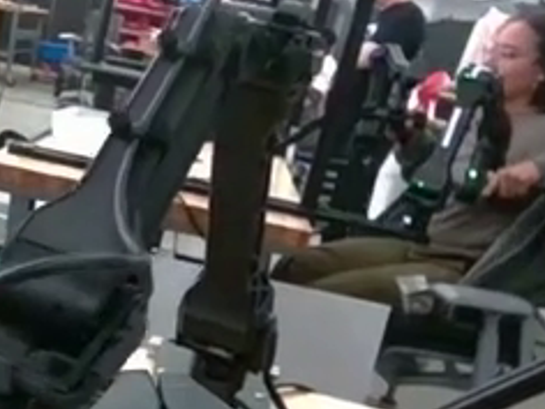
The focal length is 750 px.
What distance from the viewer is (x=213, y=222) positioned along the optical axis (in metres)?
0.611

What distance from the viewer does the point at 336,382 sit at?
5.834ft

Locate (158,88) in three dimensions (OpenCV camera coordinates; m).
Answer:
(-0.065, -0.065, 0.424)

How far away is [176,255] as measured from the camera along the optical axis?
1.782 meters

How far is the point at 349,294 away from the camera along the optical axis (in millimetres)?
1918

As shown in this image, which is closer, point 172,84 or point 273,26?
point 172,84

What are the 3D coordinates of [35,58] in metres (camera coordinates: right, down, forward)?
(-1.744, -1.092, 5.434)

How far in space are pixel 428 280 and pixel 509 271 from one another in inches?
8.59

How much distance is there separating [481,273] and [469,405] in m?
1.459

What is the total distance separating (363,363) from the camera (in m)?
1.783

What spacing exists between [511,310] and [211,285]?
5.256 ft

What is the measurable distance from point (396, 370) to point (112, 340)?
1919mm

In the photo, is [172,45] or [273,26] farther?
[273,26]

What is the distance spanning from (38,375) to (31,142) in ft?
5.623

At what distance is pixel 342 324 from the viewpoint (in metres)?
1.758

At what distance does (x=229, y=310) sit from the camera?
0.658 m

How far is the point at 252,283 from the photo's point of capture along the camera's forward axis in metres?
0.639

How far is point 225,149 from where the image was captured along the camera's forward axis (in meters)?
0.563

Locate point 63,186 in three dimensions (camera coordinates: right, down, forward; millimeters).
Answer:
(-484, -47, 1703)

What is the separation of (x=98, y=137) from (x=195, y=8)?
1721mm
